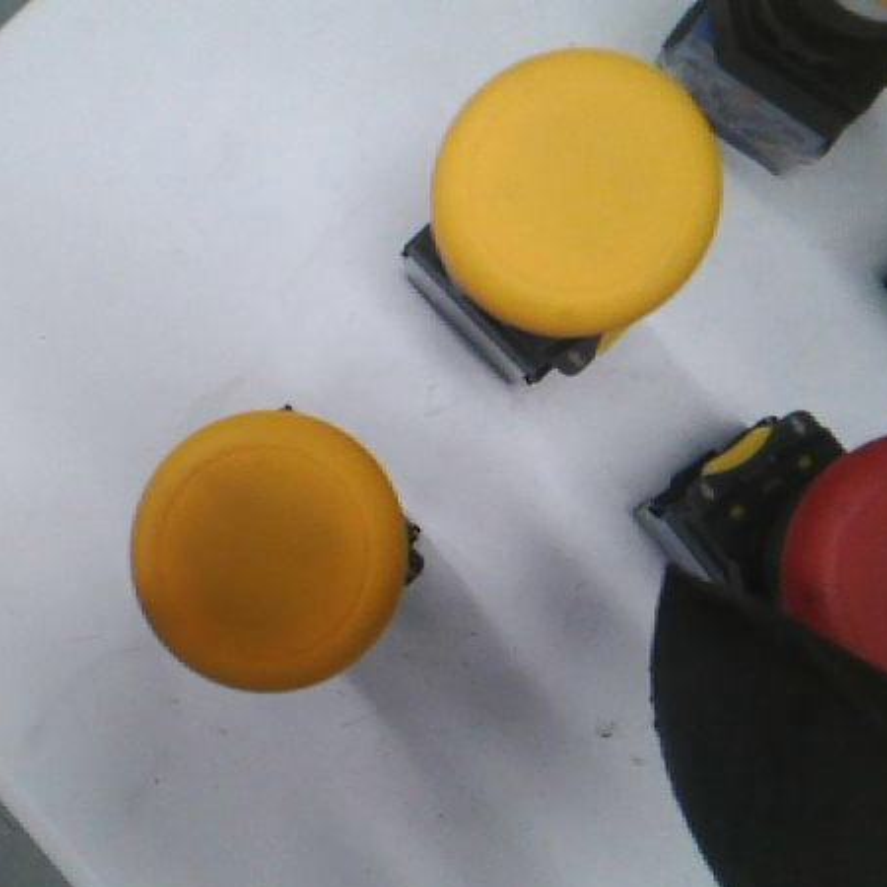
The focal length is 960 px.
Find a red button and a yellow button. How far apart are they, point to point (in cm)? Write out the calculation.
Red button: at (862, 552), depth ~ 12.3 cm
Yellow button: at (578, 168), depth ~ 12.8 cm
Difference across the image ~ 6.1 cm
Depth difference = 12.8 - 12.3 = 0.5 cm
Total distance = sqrt(difference across the image**2 + depth difference**2) = sqrt(6.1**2 + 0.5**2) = 6.1 cm
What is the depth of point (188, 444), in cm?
13.3
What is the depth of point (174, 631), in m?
0.130
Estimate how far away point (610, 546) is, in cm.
19.8
